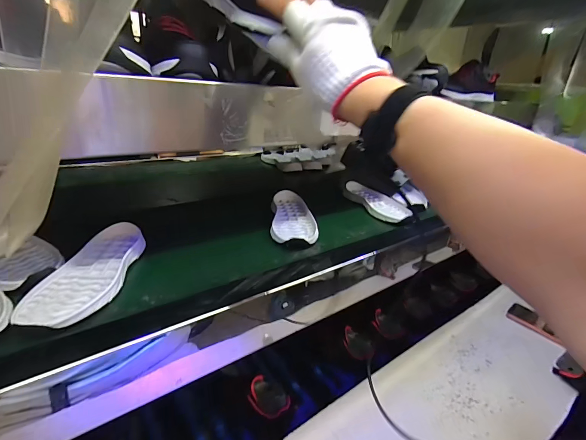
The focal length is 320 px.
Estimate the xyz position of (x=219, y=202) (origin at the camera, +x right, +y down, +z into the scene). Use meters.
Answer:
(-0.152, -0.037, 0.654)

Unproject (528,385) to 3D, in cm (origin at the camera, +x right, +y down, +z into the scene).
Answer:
(50.0, 35.1, 67.4)

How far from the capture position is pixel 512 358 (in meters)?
0.710

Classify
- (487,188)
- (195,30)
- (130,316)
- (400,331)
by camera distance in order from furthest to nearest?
(400,331)
(195,30)
(130,316)
(487,188)

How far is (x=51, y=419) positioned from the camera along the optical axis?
0.492 m

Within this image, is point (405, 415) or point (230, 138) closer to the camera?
point (230, 138)

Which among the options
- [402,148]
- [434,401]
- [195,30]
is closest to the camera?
[402,148]

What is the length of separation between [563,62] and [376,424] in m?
1.124

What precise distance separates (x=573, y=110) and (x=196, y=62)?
109.2cm

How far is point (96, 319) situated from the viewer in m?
0.336

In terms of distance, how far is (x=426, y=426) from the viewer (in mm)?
558

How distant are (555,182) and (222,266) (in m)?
0.368

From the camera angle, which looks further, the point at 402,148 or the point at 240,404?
the point at 240,404

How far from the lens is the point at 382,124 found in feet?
0.907

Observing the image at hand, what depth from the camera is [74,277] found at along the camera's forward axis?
0.386 meters

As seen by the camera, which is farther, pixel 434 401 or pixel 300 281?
pixel 434 401

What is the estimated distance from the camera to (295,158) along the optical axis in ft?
3.327

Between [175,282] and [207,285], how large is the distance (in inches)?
1.75

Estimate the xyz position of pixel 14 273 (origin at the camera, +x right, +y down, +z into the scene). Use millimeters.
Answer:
(-334, 65, 381)

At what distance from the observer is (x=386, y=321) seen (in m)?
0.802

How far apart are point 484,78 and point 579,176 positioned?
2.625 ft

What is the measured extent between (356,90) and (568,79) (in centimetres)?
104.4

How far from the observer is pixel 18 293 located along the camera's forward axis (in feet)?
1.148
